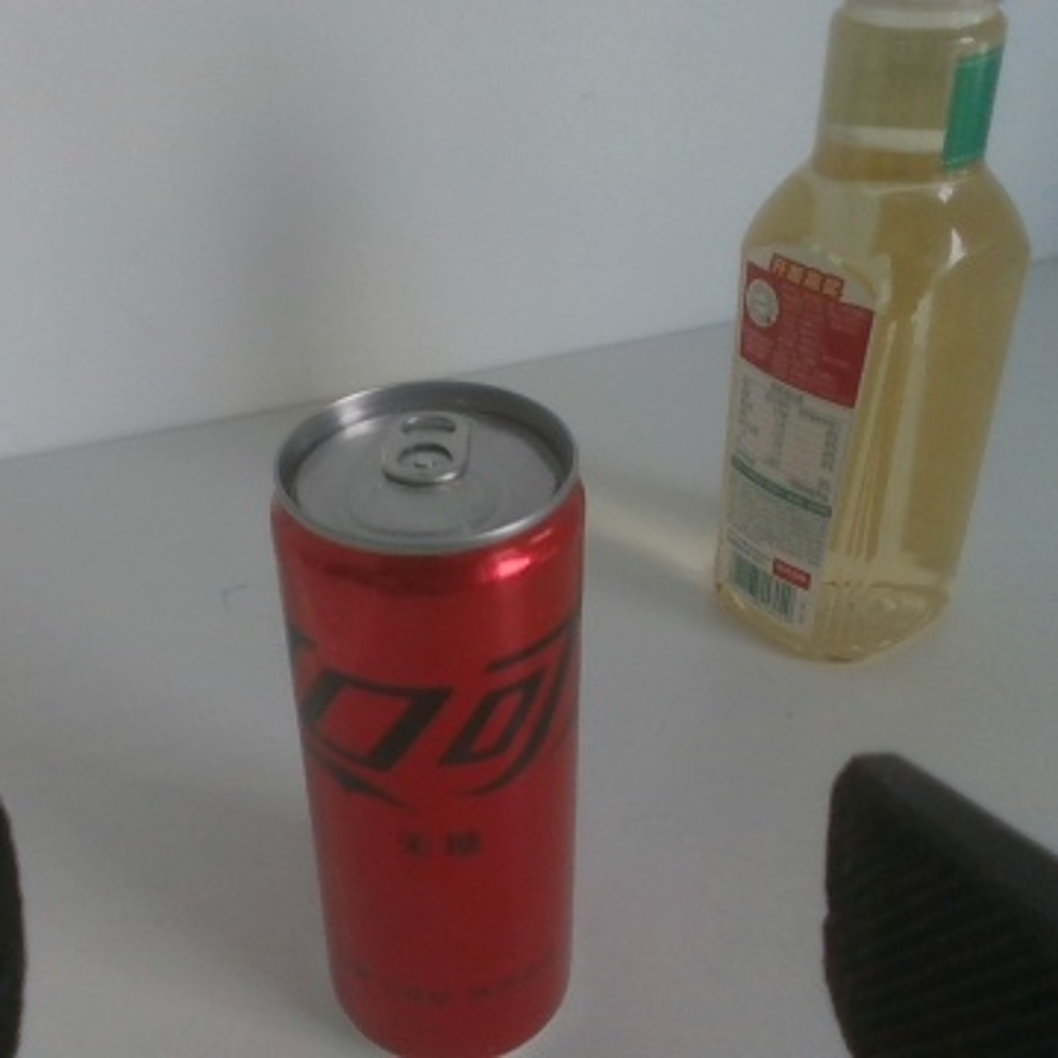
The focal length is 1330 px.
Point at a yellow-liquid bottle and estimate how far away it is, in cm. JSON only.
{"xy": [889, 239], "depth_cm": 34.0}
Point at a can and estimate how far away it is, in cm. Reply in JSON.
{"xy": [430, 489], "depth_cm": 22.4}
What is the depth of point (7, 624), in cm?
44.8
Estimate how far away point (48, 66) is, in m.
0.450
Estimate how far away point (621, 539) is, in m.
0.480
